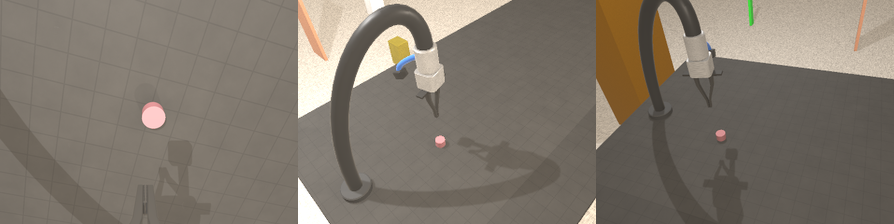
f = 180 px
Distance, the cylinder located at <153, 115> to the point at <28, 26>? (Unit: mm) Format: JSON Answer: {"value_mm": 193}
which of the point at <28, 26> and the point at <107, 153> does the camera see from farther away
Format: JSON Answer: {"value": "point at <107, 153>"}
What's the distance from my viewpoint to the point at <95, 56>? (Unit: mm) Format: JSON Answer: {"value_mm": 242}
What depth does the camera see the point at <123, 82> at? (Unit: mm) Format: JSON Answer: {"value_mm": 254}
So how far away from us is the cylinder located at <153, 115> in this picture? (Unit: mm) Format: JSON Answer: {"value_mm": 247}
Quick one: depth of the point at <205, 77>? (Unit: mm) Format: JSON Answer: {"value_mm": 255}
